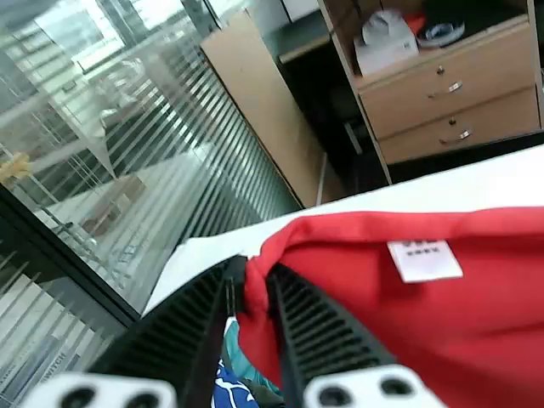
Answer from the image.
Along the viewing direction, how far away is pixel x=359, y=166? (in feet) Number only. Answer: 5.9
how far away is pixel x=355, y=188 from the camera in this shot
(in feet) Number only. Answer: 5.6
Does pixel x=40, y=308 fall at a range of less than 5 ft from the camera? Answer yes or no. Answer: Yes.
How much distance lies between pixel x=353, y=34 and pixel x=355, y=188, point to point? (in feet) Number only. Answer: 2.0
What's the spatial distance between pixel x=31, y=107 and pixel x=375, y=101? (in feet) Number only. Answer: 3.5
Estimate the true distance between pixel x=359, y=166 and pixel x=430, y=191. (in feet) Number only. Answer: 4.2
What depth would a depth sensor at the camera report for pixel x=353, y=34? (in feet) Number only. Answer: 5.0
